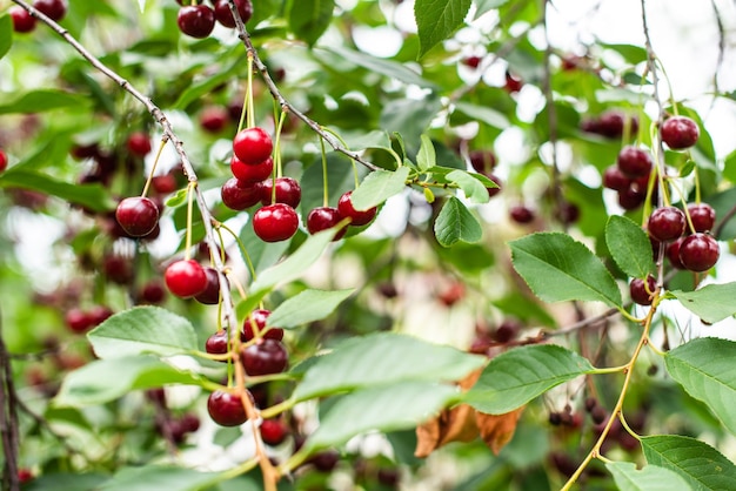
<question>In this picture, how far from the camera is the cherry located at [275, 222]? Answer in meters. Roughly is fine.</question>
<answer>0.50 meters.</answer>
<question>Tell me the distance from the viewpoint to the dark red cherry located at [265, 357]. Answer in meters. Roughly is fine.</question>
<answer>0.44 meters.</answer>
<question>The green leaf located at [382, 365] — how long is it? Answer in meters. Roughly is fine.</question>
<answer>0.07 meters.</answer>
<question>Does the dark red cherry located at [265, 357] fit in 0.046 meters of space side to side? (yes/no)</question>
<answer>Yes.</answer>
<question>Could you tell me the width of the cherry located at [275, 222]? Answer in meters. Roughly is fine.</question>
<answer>0.02 meters.</answer>
